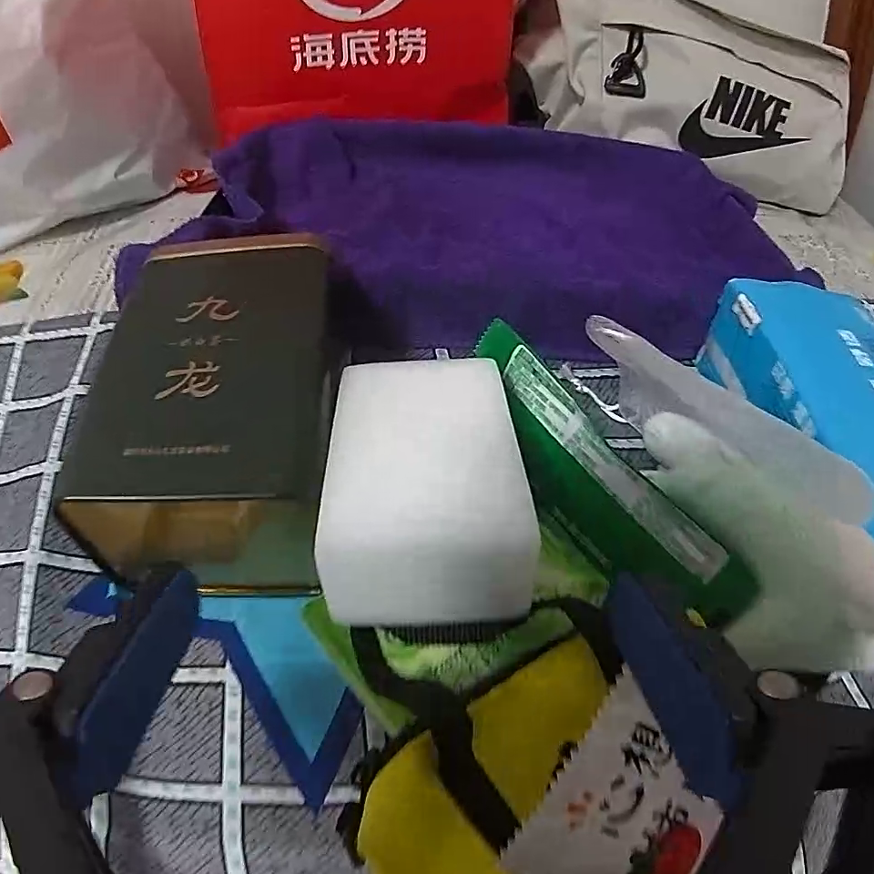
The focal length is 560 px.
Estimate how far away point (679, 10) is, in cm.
31.9
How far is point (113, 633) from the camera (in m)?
0.077
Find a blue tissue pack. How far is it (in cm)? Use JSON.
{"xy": [805, 352], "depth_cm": 17.5}
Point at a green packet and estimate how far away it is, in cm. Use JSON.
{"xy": [613, 513], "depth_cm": 15.8}
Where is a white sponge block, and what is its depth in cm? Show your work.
Position in the image: (425, 521)
Endpoints: (321, 497), (528, 488)
Size in the image = √((528 - 321)² + (497 - 488)²) = 207 px
True size ≈ 4.9 cm
Distance from the camera = focal length · true size / size in the image = 560 · 4.9 / 207 = 13.3 cm
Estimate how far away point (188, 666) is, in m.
0.157
